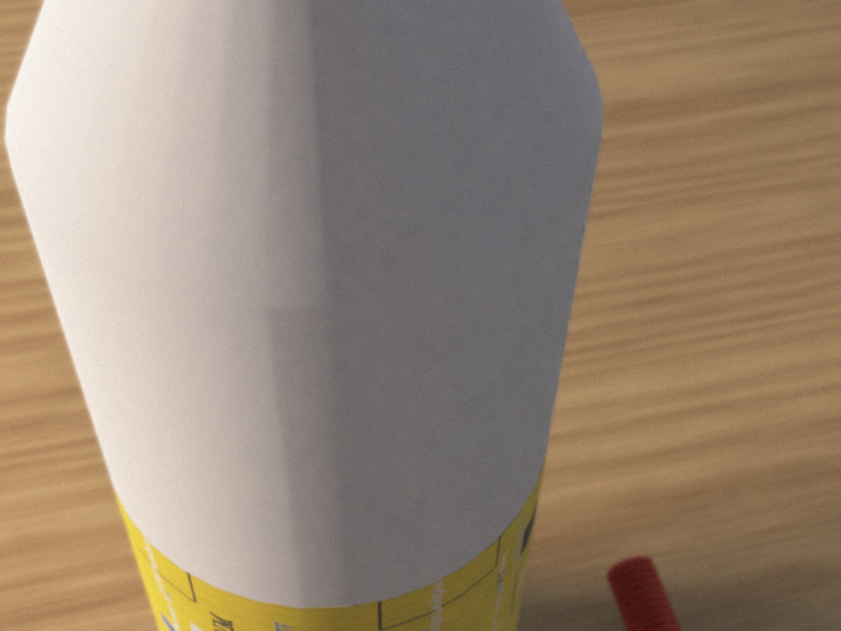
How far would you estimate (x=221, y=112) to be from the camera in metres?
0.134

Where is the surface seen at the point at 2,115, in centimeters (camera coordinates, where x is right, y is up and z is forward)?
(-19.5, 9.3, 53.3)

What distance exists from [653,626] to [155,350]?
0.753 ft

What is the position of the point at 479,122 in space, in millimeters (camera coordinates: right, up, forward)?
(7, 24, 142)

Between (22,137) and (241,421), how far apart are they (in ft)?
0.160

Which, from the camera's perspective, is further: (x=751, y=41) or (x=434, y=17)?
(x=751, y=41)

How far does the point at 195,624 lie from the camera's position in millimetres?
220

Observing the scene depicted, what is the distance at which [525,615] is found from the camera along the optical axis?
14.50 inches

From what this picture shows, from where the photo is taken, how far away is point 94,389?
0.589 ft

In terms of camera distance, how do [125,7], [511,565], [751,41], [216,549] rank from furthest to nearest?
[751,41], [511,565], [216,549], [125,7]

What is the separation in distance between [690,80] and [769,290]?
0.464 feet

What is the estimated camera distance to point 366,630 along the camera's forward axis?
0.681 ft

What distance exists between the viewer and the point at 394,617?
0.207m

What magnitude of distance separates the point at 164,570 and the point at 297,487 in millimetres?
53

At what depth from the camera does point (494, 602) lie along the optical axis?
0.231 meters

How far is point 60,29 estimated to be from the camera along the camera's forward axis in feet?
0.478

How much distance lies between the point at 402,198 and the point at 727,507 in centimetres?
29.1

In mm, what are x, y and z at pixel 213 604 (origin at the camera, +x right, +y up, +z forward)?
(-38, -52, 208)

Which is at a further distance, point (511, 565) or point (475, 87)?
point (511, 565)

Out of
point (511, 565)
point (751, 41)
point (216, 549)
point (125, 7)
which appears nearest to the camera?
point (125, 7)

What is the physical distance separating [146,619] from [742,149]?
33.4 cm

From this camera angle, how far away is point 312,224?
0.138 meters

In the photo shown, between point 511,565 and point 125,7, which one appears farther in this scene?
point 511,565
